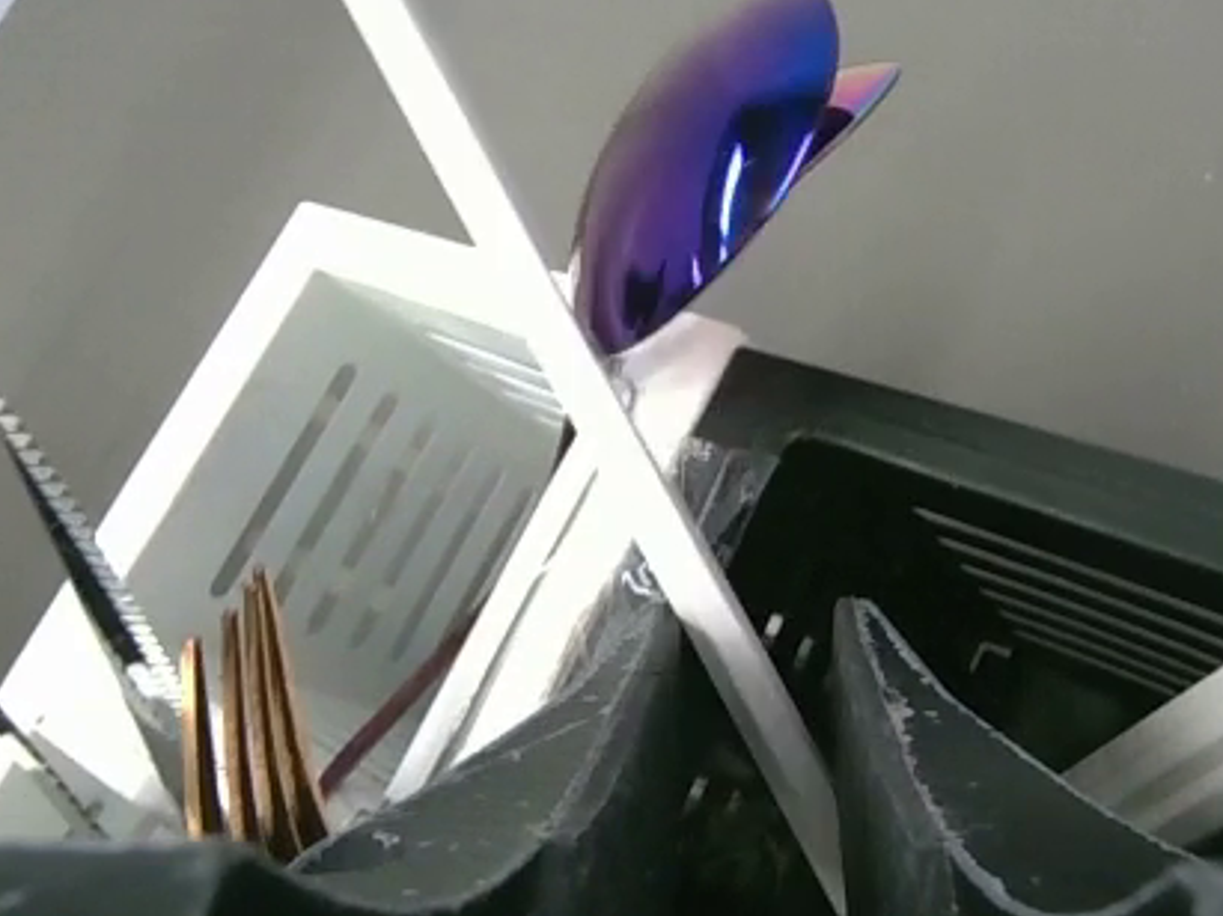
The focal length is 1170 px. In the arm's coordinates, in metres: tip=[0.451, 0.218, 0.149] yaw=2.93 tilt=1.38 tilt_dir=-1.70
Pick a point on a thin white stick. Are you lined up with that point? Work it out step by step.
Thin white stick: at (700, 593)
Going straight down, the gripper lands at: (759, 628)
Error right in the image ≈ 0.000 m
Error up in the image ≈ -0.001 m
Image right, in the arm's axes = (cos(yaw), sin(yaw)) = (cos(2.93), sin(2.93)) = (-0.978, 0.210)
Image up, in the arm's axes = (-sin(yaw), cos(yaw)) = (-0.210, -0.978)
Move = error right × image right + error up × image up = 0.000 × (-0.978, 0.210) + (-0.001) × (-0.210, -0.978) = (0.000, 0.001) m
New position = tip + move = (0.451, 0.218) + (0.000, 0.001) = (0.451, 0.219) m
Length of the move = √(0.000² + 0.001²) = 0.001 m
Lined up (within 0.02 m)? 0.001 < 0.02, so yes
